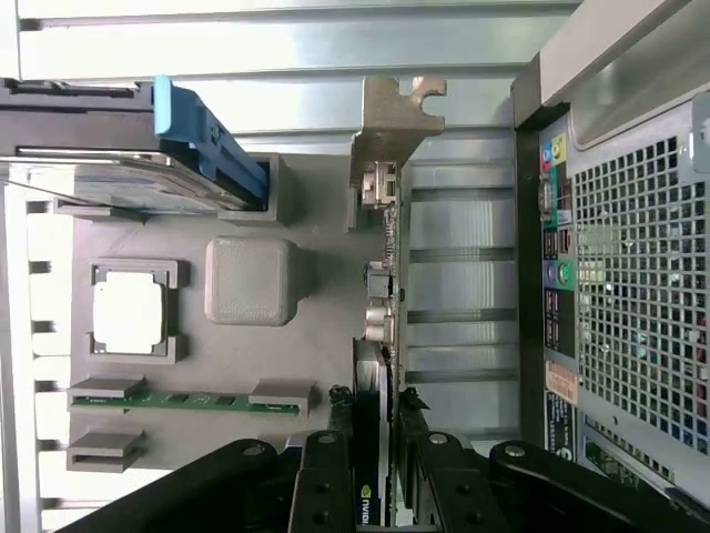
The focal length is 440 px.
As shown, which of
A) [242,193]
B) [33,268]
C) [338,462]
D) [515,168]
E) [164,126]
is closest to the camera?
[338,462]

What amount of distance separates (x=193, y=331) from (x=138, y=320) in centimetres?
3.4

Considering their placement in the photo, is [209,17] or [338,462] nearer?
[338,462]

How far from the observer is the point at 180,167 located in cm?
14.7

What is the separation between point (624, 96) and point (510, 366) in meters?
0.170

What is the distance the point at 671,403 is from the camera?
0.160 m

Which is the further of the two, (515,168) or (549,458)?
(515,168)

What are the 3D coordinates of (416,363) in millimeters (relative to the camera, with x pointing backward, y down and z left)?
(-288, 61, -41)

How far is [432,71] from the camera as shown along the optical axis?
0.284 m

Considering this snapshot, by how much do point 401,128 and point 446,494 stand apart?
0.292ft

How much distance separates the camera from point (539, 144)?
0.265m

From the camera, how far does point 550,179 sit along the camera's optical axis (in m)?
0.254

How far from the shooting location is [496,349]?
0.940ft

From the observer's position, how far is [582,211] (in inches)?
8.66

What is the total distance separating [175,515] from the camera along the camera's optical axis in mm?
80

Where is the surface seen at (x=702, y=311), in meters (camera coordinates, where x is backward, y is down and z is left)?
(-0.145, 0.013, -0.117)

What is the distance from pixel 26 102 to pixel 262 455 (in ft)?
0.413

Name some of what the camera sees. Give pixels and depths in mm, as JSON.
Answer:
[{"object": "upright gpu", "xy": [383, 282], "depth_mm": 153}]
